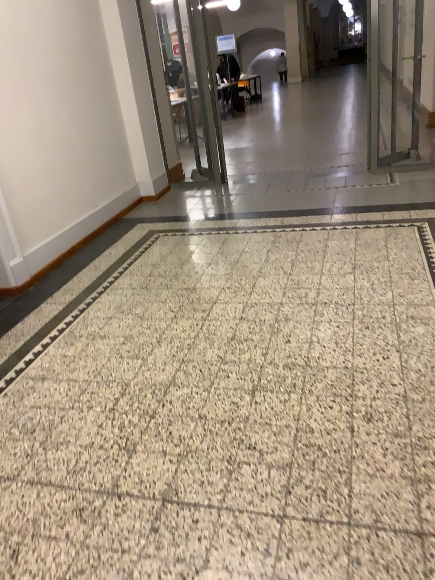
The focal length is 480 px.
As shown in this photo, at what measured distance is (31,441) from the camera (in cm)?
198

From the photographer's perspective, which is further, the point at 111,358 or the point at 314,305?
the point at 314,305

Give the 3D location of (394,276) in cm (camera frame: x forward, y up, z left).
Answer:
(290, 4, -107)

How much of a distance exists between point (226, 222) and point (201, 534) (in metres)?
3.11

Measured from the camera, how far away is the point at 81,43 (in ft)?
14.2

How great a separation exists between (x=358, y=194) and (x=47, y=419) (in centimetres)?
341

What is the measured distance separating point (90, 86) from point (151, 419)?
355cm

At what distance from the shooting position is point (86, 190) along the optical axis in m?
4.35

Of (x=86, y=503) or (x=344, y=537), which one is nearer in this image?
(x=344, y=537)

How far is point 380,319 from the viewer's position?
2.48 meters

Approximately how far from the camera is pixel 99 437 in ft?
6.36

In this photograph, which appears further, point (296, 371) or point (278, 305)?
point (278, 305)

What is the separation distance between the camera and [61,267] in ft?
12.4

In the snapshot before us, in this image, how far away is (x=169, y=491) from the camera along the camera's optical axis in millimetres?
1646

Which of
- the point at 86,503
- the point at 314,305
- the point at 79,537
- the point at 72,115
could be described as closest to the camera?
the point at 79,537

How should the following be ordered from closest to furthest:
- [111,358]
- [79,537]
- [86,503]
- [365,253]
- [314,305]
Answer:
[79,537] < [86,503] < [111,358] < [314,305] < [365,253]

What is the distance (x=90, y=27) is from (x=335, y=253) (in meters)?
3.20

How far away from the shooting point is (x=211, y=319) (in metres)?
2.71

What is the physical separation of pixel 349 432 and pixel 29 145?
3.04m

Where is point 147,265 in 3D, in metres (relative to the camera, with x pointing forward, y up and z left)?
(3.57, 0.14, 0.51)

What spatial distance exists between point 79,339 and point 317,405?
140cm

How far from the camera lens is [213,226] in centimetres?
424

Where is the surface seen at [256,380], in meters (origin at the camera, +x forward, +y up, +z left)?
(2.15, -0.43, -0.18)
